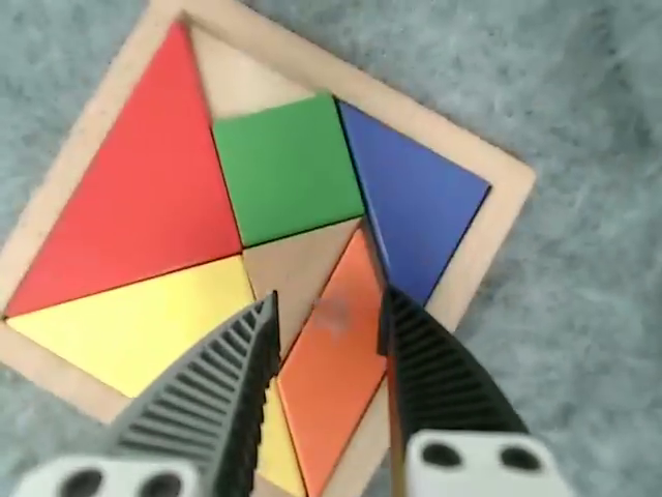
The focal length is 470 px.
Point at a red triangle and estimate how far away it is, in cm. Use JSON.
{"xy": [145, 197], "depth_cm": 13.2}
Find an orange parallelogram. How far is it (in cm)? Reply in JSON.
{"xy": [331, 373], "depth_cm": 12.7}
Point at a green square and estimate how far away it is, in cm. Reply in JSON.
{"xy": [284, 170], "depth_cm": 13.2}
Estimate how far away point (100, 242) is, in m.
0.13
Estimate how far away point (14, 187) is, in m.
0.14
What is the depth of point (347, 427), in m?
0.13
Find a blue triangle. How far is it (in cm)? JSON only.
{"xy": [414, 207], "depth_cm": 13.2}
